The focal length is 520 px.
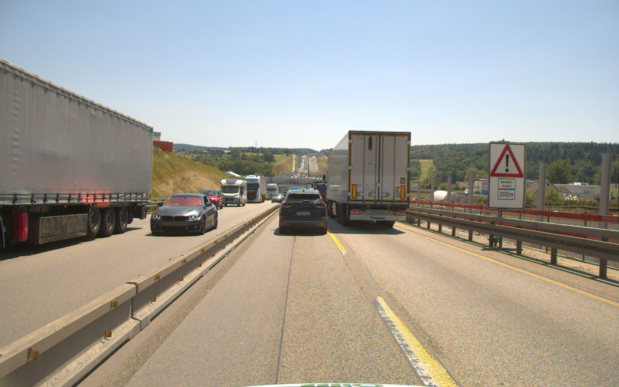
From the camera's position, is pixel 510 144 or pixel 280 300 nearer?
pixel 280 300

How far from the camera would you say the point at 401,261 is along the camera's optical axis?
39.0 ft

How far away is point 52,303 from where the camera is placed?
273 inches

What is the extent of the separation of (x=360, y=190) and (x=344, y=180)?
250cm

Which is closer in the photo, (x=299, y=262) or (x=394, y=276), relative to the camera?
(x=394, y=276)

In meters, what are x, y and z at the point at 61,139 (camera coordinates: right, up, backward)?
(-6.41, 1.22, -13.19)

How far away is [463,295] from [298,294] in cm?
252

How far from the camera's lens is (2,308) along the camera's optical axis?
6.67 m

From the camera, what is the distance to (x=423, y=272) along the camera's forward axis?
10185 mm

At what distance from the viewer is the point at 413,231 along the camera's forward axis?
2153 cm

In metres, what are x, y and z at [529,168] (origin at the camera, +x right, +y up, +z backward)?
(6.75, 0.64, -16.37)

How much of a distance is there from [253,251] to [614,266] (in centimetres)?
849

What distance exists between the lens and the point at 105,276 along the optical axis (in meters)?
9.15

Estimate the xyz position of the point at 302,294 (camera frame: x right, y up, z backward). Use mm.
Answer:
(-182, -1494, -7839)

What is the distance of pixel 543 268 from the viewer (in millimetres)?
10973

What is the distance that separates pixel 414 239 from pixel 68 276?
1145cm

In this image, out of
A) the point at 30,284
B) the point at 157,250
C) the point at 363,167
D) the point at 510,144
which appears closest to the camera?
the point at 30,284

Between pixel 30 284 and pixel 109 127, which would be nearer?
pixel 30 284

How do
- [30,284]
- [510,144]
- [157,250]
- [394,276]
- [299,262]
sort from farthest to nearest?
[510,144], [157,250], [299,262], [394,276], [30,284]

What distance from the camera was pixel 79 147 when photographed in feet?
46.7

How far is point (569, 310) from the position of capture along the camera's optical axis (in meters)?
7.03

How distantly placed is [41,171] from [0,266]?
2547 millimetres

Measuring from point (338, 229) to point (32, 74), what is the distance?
12.8 metres
